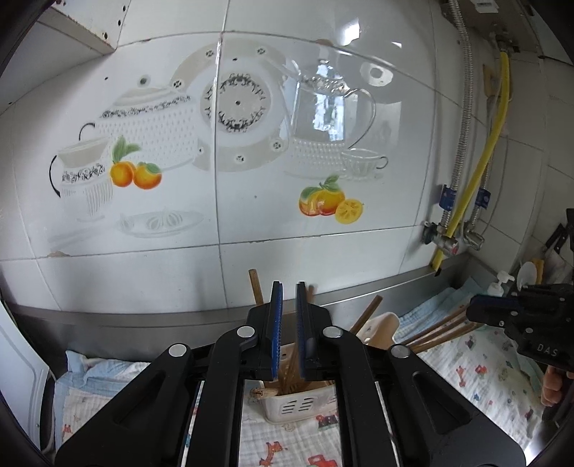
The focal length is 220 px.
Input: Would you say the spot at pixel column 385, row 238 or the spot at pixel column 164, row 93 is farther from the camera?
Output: The spot at pixel column 385, row 238
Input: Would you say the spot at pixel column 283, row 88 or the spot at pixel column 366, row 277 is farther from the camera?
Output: The spot at pixel column 366, row 277
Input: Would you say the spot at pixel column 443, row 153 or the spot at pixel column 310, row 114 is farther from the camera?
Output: The spot at pixel column 443, row 153
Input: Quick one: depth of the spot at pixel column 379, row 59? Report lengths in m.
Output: 0.211m
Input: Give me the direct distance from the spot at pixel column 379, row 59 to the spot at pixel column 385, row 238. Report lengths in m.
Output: 0.282m
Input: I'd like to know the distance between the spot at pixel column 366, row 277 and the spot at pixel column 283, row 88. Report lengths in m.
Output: 0.327m
